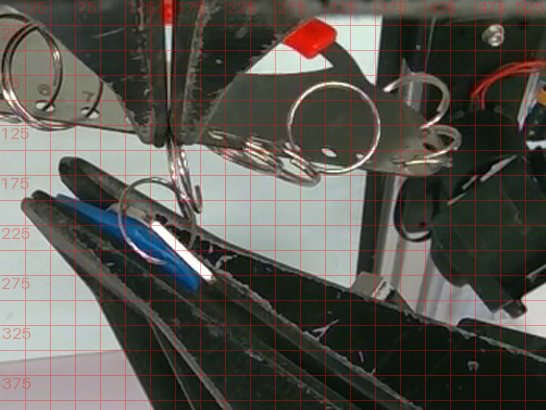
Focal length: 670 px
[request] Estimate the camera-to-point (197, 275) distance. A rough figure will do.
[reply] About 134 mm
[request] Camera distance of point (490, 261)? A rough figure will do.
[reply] About 427 mm
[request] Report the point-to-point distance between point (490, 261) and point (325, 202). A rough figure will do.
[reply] About 166 mm
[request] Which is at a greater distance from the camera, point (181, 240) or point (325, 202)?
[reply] Point (325, 202)
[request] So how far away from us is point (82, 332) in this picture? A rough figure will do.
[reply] About 639 mm
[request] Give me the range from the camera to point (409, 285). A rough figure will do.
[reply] About 656 mm
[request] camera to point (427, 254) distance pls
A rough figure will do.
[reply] About 626 mm
